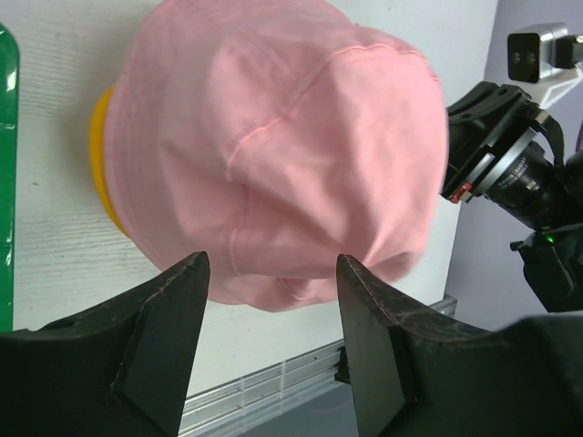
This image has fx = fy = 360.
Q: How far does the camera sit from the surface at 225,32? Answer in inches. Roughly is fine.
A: It's 7 in away.
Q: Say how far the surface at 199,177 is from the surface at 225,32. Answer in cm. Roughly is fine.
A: The distance is about 7 cm.
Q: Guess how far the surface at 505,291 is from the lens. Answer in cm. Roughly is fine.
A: 77 cm, roughly.
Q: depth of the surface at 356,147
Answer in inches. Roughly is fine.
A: The camera is 6 in from the surface at 356,147.
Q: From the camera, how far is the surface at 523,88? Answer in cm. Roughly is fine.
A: The surface at 523,88 sits about 31 cm away.
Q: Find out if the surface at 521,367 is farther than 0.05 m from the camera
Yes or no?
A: No.
